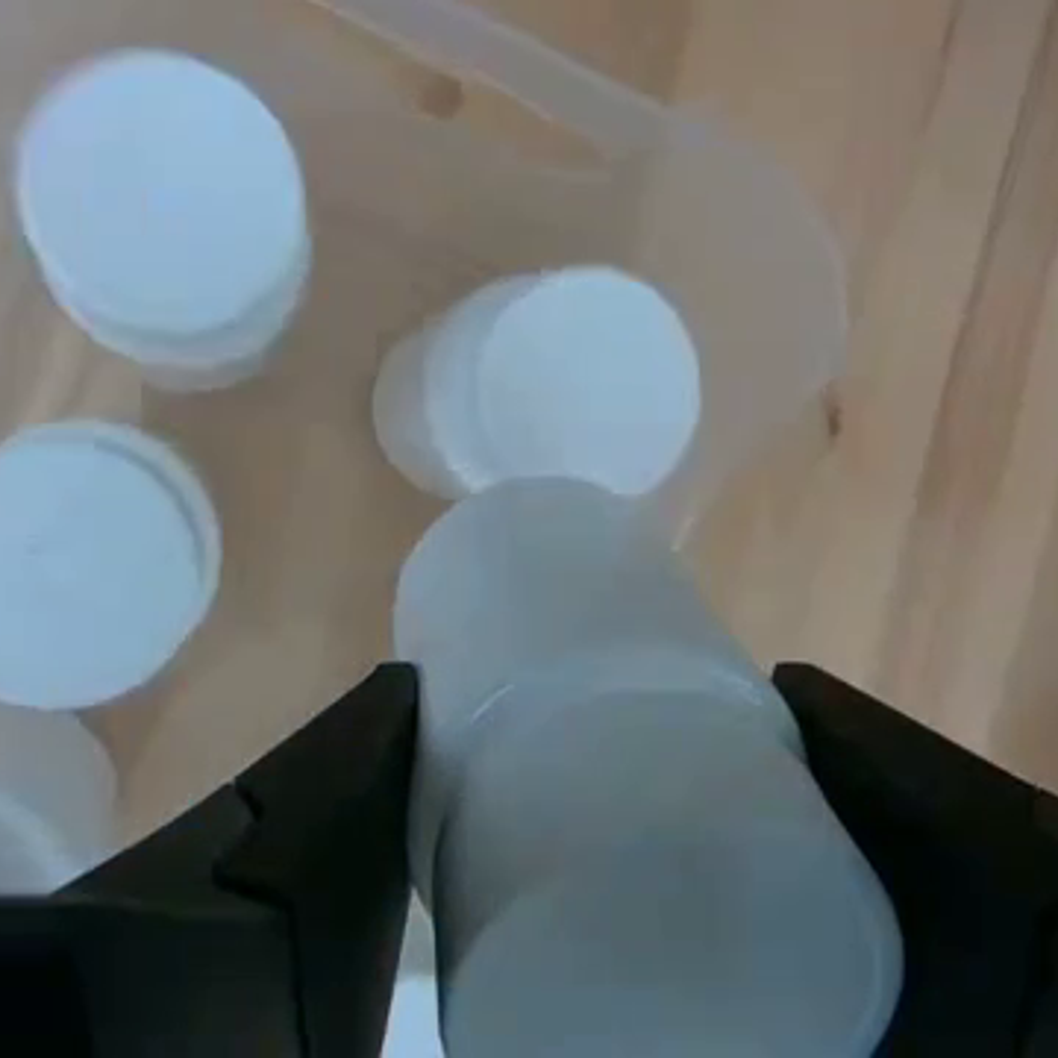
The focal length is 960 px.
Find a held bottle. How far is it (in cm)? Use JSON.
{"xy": [618, 794], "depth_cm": 7.0}
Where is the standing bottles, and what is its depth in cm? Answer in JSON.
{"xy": [60, 559], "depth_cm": 12.0}
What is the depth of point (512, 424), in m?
0.139
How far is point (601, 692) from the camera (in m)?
0.079
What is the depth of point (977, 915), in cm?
6.2
